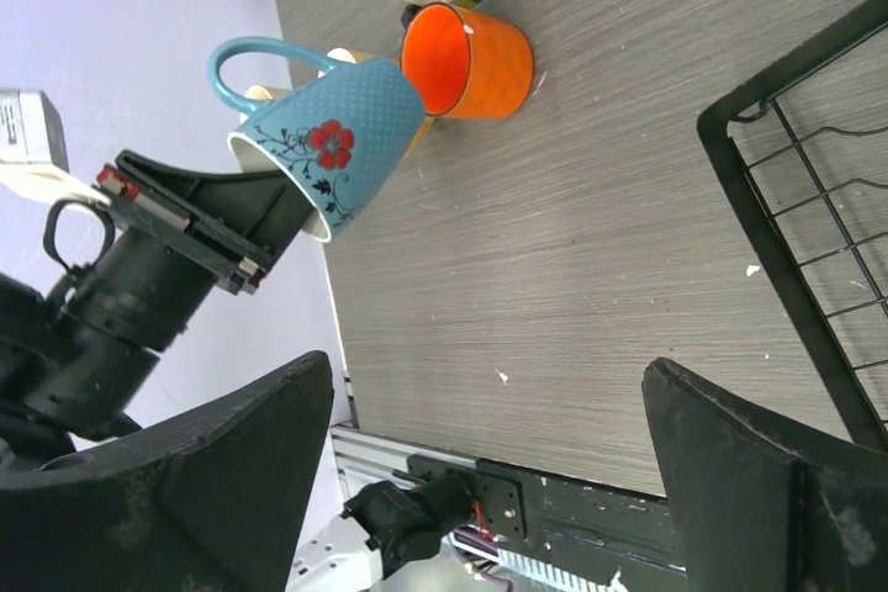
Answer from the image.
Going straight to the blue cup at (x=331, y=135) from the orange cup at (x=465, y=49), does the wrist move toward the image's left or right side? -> Left.
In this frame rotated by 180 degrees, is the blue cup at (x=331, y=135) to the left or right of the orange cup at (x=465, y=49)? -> Right.
